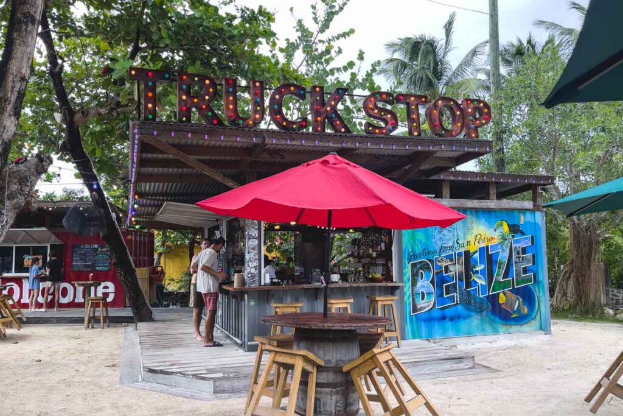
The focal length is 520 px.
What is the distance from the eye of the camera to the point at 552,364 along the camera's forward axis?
767 centimetres

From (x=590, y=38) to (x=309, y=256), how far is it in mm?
10097

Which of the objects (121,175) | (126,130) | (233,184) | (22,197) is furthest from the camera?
(121,175)

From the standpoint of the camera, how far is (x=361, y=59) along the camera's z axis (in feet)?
45.9

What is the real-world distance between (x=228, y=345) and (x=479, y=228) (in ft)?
16.1

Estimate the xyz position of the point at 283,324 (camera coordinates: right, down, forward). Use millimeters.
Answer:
(-233, 980, 4355)

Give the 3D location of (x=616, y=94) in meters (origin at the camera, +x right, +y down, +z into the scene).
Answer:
(1.63, -0.61, 2.76)

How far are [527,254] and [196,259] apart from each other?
6.10m

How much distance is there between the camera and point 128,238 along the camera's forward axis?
51.7ft

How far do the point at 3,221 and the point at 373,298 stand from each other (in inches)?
188

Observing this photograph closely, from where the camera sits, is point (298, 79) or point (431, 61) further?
point (431, 61)

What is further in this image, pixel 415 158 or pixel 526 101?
pixel 526 101

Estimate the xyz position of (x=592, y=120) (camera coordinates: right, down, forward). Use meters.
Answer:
(7.10, -2.19, 13.03)

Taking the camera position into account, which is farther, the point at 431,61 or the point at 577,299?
the point at 431,61

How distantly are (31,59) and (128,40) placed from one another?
537cm

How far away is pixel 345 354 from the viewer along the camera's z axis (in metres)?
4.40

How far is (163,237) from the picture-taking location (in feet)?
68.0

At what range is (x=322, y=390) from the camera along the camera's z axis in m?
4.32

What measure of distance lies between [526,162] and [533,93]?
1.92 metres

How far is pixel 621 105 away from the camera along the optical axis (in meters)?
13.6

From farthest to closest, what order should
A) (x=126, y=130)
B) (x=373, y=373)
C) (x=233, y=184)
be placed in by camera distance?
1. (x=126, y=130)
2. (x=233, y=184)
3. (x=373, y=373)

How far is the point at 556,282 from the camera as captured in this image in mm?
16328

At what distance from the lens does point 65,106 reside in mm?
10492
